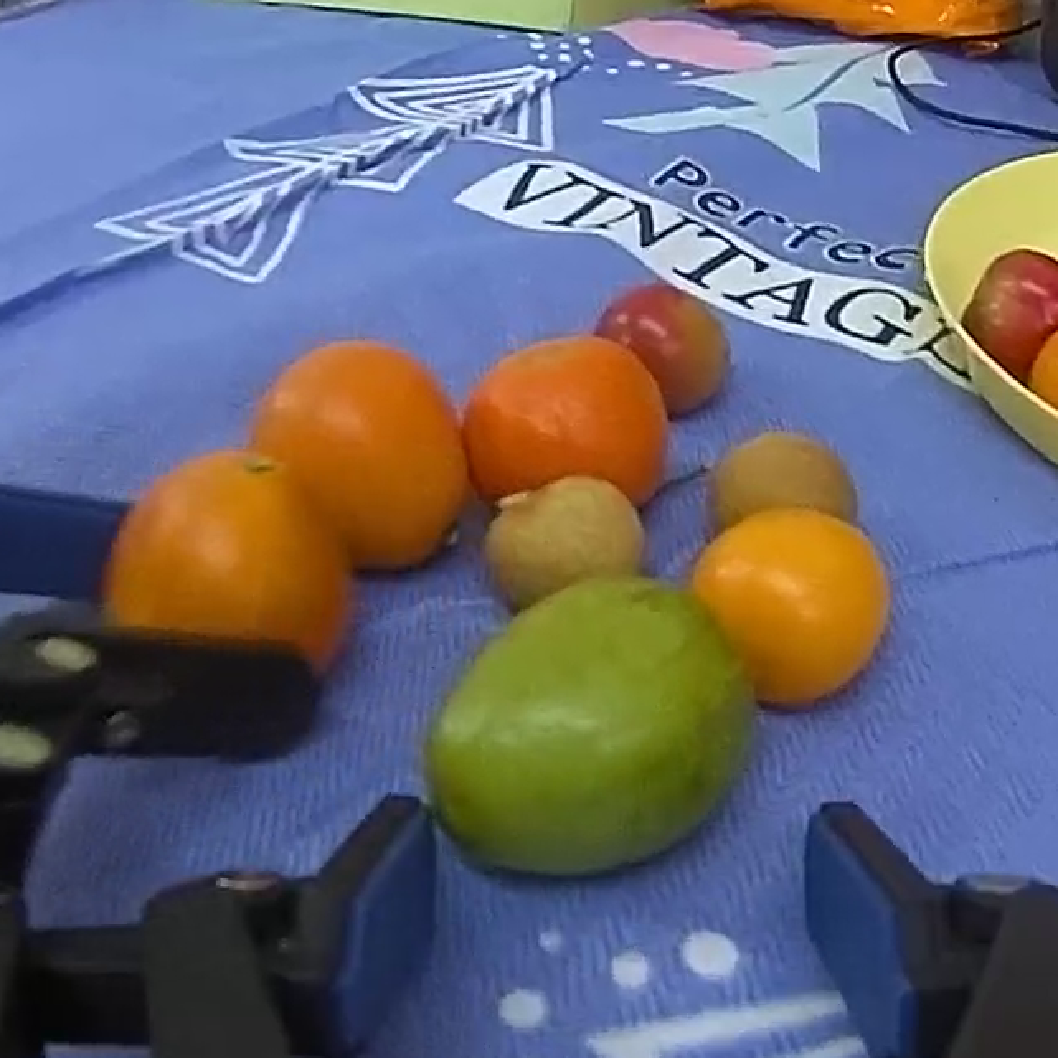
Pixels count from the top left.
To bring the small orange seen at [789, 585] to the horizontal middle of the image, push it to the left.
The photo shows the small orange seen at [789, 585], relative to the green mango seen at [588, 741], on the right.
